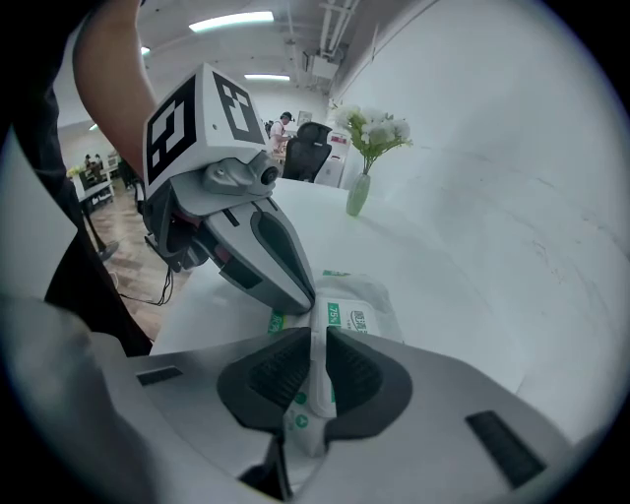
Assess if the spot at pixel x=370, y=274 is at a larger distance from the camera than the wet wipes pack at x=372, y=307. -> Yes.
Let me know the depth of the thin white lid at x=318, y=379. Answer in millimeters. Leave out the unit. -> 83
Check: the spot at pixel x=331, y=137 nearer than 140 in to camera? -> Yes.
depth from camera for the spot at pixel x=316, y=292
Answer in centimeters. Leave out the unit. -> 14.8
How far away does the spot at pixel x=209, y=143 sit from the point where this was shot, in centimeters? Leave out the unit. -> 6.5
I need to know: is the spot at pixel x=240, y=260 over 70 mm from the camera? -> Yes.
